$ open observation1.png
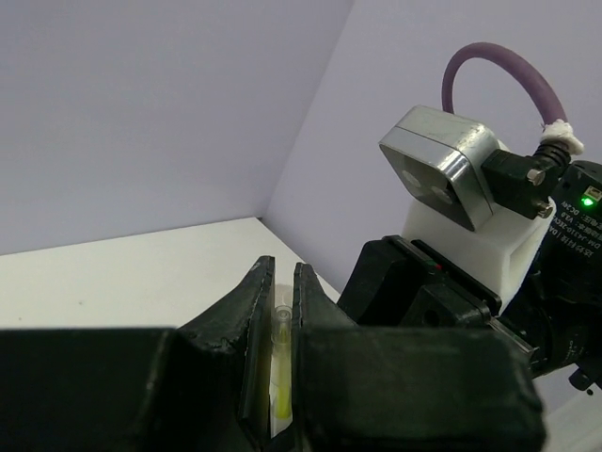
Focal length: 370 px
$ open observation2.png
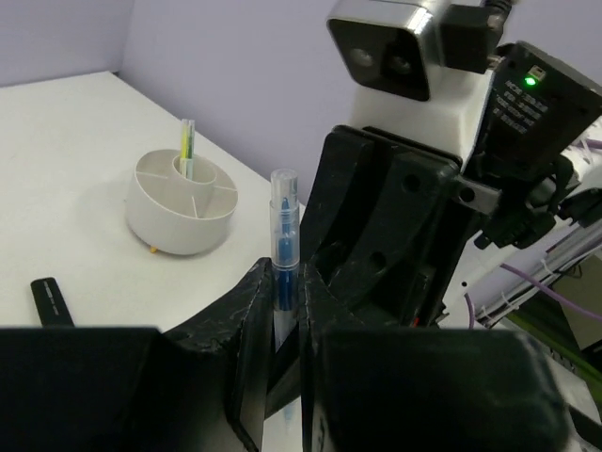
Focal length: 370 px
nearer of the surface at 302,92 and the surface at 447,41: The surface at 447,41.
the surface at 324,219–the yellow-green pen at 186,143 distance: 16 inches.
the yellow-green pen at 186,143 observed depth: 20 inches.
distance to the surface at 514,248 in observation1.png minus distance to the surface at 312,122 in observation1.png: -32 inches.
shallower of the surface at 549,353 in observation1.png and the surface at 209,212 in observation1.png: The surface at 549,353 in observation1.png.
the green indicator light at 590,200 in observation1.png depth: 6 inches.
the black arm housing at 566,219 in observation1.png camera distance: 7 inches.
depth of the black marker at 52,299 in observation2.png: 16 inches.
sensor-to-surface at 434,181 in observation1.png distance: 5 inches.
